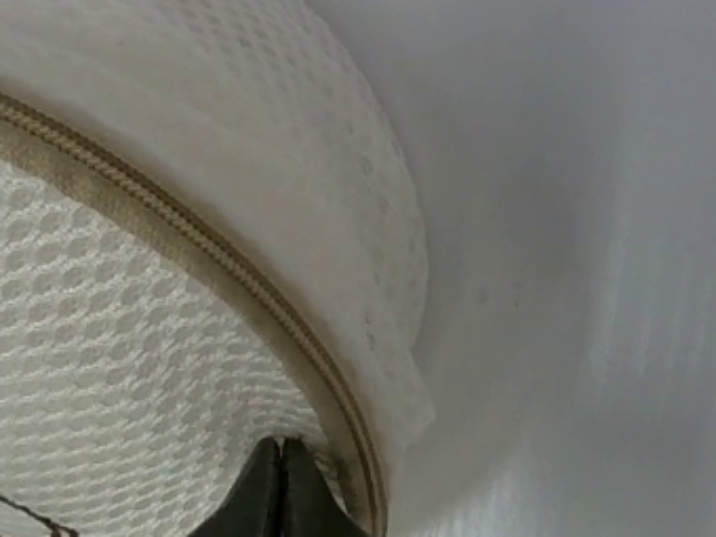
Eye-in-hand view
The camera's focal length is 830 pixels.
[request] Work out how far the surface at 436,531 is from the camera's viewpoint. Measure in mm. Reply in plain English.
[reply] The surface at 436,531 sits 188 mm from the camera.
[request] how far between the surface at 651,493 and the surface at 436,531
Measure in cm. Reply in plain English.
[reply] The actual distance between the surface at 651,493 and the surface at 436,531 is close to 4.8 cm.
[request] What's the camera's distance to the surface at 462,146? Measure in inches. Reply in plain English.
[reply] The surface at 462,146 has a depth from the camera of 7.4 in.
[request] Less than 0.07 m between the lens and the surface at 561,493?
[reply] No.
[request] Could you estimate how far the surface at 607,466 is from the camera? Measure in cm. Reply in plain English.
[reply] Looking through the camera, the surface at 607,466 is about 17.4 cm away.
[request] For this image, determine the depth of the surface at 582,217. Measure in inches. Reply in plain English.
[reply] The depth of the surface at 582,217 is 7.0 in.
